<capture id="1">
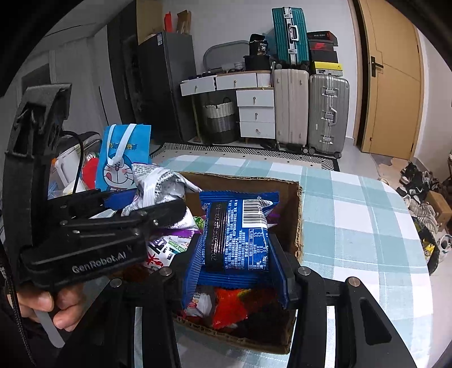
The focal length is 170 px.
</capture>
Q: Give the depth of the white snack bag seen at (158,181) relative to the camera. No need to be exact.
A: 13 centimetres
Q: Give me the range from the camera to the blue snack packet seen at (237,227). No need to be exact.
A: 11 centimetres
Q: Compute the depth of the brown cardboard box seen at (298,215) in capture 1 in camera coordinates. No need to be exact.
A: 14 centimetres
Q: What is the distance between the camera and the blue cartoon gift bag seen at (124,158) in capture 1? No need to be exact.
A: 47 centimetres
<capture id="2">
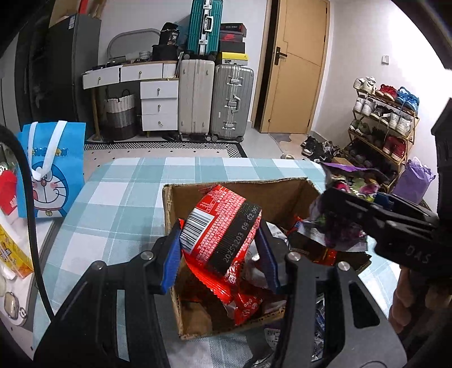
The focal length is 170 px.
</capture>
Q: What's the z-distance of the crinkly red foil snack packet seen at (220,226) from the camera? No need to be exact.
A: 10 centimetres
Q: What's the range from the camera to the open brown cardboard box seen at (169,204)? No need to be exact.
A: 17 centimetres
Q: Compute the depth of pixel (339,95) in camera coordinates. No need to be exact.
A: 191 centimetres
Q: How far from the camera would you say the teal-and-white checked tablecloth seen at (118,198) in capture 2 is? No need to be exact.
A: 31 centimetres
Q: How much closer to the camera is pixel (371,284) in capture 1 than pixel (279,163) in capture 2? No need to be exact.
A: 34 centimetres
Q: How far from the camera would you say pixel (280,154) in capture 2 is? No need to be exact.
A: 177 centimetres
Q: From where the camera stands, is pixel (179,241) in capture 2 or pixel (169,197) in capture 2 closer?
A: Pixel (179,241) in capture 2
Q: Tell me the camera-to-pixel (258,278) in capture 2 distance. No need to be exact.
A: 11 centimetres
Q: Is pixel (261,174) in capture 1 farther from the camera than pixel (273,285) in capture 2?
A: Yes
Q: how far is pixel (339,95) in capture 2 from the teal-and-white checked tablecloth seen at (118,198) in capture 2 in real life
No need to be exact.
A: 282 centimetres
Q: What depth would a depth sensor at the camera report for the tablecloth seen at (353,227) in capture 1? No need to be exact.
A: 24 centimetres
